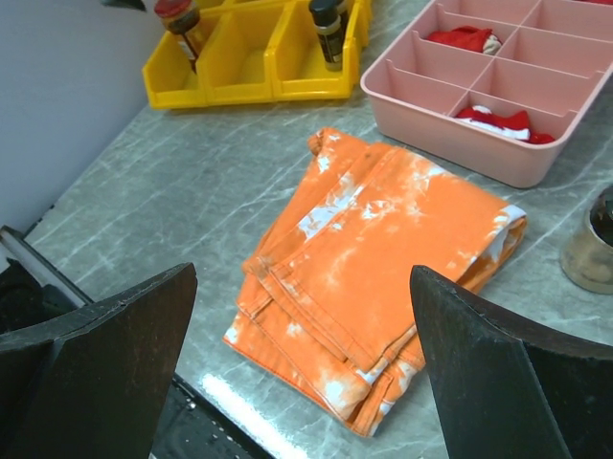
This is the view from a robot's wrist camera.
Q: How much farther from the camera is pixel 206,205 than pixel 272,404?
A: approx. 6.4 in
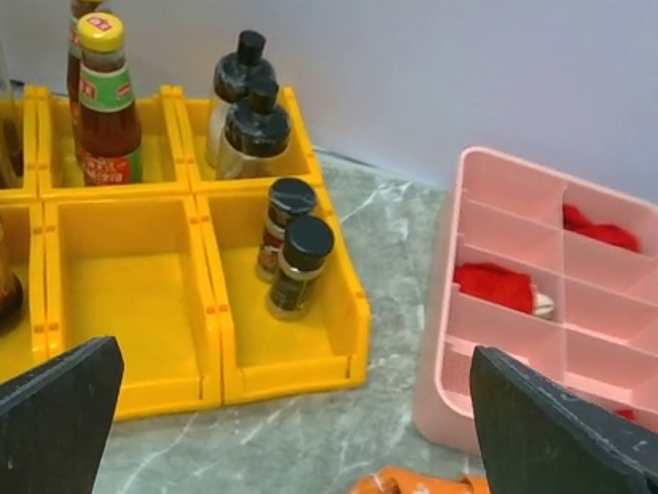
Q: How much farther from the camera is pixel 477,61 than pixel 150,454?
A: approx. 5.7 in
